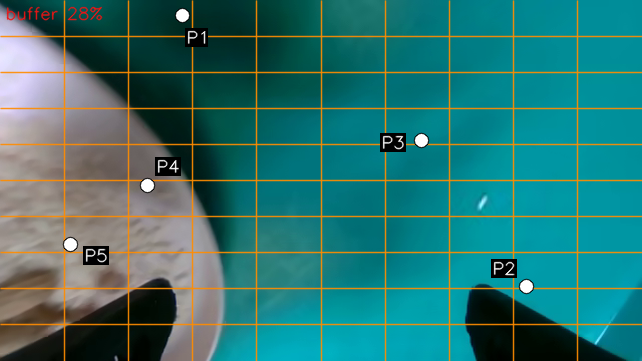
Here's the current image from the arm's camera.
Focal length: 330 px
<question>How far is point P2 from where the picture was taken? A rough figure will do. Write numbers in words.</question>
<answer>Fifteen centimetres.</answer>
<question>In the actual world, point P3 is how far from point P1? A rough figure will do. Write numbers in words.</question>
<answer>Eight centimetres.</answer>
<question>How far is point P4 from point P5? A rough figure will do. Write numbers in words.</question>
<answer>Three centimetres.</answer>
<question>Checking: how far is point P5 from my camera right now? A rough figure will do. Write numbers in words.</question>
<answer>Eleven centimetres.</answer>
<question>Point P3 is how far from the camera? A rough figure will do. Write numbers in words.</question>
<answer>Eleven centimetres.</answer>
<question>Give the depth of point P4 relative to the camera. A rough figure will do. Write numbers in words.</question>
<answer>Eleven centimetres.</answer>
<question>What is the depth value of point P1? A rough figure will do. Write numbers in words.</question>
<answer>Nine centimetres.</answer>
